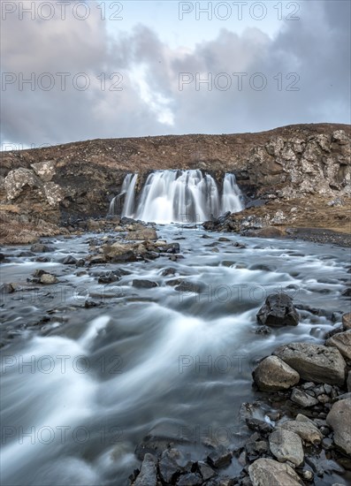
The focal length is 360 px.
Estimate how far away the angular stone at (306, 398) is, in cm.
347.9
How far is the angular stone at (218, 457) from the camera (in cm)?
278.1
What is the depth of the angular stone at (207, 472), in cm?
266.4
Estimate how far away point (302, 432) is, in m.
2.949
